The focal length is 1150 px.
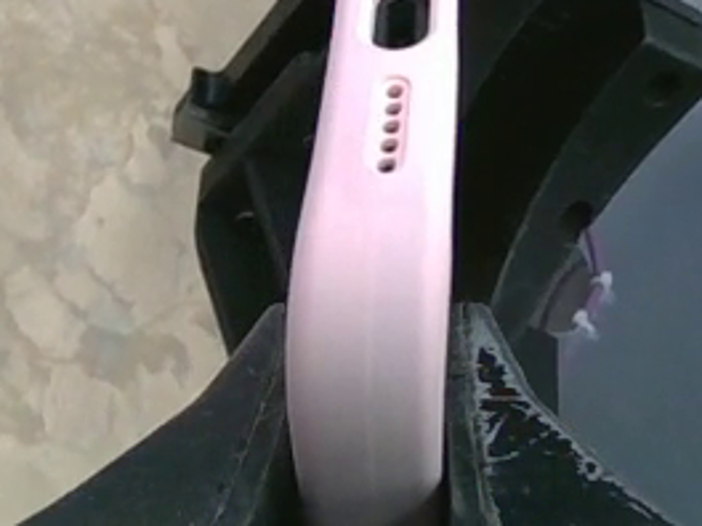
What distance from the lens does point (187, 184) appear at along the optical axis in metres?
0.551

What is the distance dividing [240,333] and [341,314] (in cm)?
16.5

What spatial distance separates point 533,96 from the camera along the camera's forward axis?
0.225m

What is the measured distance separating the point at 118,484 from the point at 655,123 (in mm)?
159

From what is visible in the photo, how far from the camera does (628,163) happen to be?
0.227 m

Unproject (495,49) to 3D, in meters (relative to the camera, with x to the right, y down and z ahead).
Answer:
(0.026, -0.039, 0.203)

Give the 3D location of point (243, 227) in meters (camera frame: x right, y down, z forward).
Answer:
(-0.023, -0.008, 0.252)

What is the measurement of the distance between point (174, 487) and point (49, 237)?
0.425 meters

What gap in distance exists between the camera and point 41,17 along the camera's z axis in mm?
571

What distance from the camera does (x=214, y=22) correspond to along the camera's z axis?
0.630 metres

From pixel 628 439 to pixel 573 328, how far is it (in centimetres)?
6.5

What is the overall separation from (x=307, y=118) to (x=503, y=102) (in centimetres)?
4.0

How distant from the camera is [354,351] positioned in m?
0.087

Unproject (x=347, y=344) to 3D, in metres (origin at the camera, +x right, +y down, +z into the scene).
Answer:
(0.000, 0.006, 0.087)

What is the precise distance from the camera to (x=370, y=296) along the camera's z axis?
8.7 cm

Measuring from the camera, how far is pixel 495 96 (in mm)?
230

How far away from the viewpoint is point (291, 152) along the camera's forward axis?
0.235 metres
